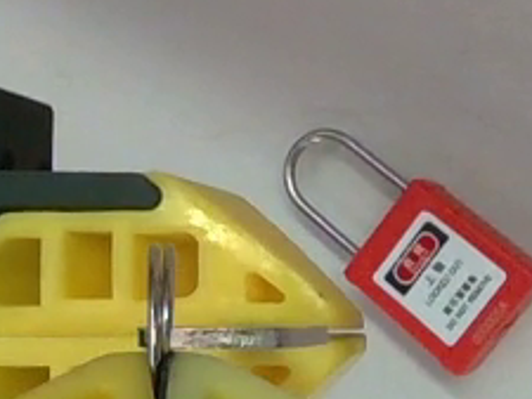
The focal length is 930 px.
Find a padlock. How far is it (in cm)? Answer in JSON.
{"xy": [436, 267], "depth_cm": 27.1}
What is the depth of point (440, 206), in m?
0.274
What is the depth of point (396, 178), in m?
0.298
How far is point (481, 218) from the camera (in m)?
0.278
